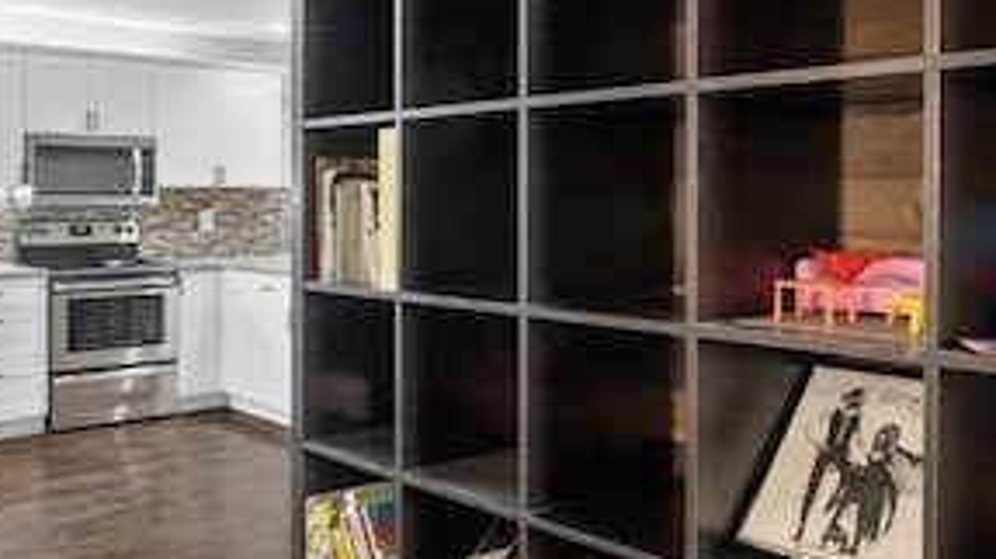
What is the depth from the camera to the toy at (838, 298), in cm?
162.6
